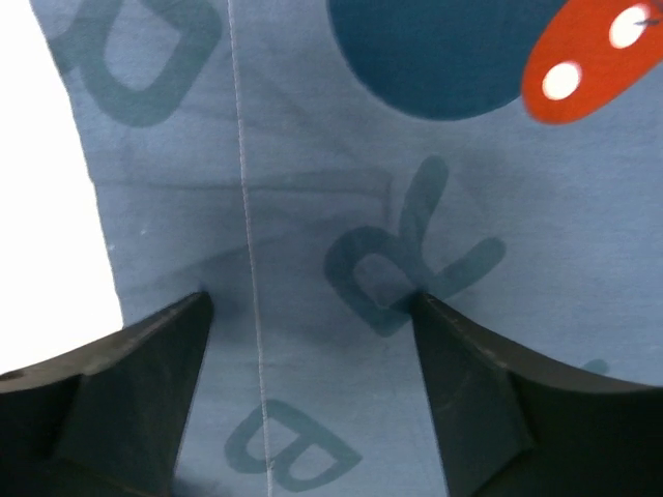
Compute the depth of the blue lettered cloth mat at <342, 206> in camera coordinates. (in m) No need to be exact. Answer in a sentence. From the viewpoint of this photo, the blue lettered cloth mat at <342, 206> is 0.13m away.
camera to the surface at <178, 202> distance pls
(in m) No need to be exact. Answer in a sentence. Seen from the camera, the surface at <178, 202> lies at a depth of 0.13m.
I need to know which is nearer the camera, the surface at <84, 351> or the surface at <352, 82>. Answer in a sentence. For the surface at <84, 351> versus the surface at <352, 82>, closer to the camera is the surface at <84, 351>.
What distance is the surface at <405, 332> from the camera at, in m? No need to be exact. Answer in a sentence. The z-distance from the camera to the surface at <405, 332> is 0.15m.
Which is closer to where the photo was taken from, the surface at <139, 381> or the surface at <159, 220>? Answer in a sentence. Comparing how far the surface at <139, 381> and the surface at <159, 220> are from the camera, the nearer is the surface at <139, 381>.
